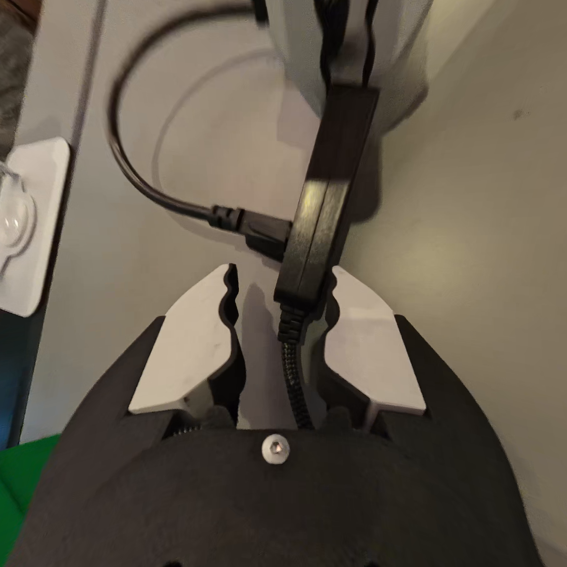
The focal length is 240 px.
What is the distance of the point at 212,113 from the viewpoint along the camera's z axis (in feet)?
0.694

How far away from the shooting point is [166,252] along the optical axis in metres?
0.217

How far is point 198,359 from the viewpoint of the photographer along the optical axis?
74mm

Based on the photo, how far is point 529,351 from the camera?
11.6cm

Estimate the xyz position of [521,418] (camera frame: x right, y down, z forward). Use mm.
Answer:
(115, 65, 115)

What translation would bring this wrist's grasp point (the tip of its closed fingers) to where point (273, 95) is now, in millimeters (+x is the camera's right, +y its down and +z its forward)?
(-8, -141, 45)

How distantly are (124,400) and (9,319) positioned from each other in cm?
40.6

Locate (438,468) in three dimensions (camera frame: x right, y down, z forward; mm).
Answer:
(33, 39, 50)

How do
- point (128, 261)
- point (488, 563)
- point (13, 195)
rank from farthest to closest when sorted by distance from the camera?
1. point (13, 195)
2. point (128, 261)
3. point (488, 563)

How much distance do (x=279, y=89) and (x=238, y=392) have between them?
218mm

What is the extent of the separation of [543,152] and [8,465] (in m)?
0.429

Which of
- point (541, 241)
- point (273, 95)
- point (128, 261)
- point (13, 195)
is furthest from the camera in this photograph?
point (13, 195)

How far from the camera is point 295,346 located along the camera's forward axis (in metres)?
0.139

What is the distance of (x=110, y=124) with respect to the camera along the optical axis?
178 millimetres

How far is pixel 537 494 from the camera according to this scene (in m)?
0.110

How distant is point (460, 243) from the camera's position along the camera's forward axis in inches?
5.19

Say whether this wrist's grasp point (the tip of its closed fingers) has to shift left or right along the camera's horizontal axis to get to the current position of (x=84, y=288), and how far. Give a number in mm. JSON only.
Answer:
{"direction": "left", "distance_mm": 217}

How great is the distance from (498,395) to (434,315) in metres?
0.047

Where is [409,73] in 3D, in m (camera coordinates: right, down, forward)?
(0.080, -0.133, 0.150)

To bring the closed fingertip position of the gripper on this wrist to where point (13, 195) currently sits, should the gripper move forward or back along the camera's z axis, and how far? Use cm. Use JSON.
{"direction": "forward", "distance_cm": 18.5}

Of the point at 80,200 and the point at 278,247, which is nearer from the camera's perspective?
the point at 278,247

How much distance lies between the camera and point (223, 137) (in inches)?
8.05

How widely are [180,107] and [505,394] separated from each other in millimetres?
326

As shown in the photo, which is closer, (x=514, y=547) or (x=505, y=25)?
(x=514, y=547)

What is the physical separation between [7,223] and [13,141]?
2886mm

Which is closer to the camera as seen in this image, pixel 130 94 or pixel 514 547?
pixel 514 547

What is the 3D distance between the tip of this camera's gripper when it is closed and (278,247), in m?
0.015
